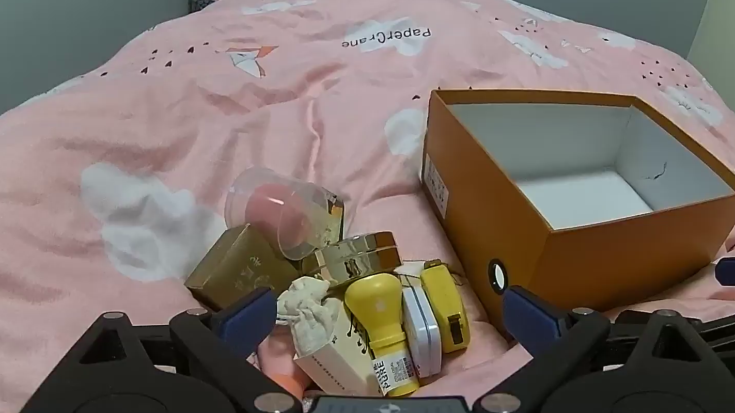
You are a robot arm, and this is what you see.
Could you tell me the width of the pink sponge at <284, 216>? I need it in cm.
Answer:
The breadth of the pink sponge at <284, 216> is about 5.2 cm.
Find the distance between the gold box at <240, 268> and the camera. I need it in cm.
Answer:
The z-distance from the camera to the gold box at <240, 268> is 24.1 cm.
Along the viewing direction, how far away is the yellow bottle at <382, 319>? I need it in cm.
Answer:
From where the picture was taken, the yellow bottle at <382, 319> is about 24.1 cm away.
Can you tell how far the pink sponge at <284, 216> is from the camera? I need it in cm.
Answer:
The camera sees the pink sponge at <284, 216> at a depth of 27.1 cm.
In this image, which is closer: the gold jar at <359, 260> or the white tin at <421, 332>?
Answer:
Out of the gold jar at <359, 260> and the white tin at <421, 332>, closest to the camera is the white tin.
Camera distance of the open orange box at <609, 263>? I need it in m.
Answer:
Seen from the camera, the open orange box at <609, 263> lies at a depth of 0.240 m.
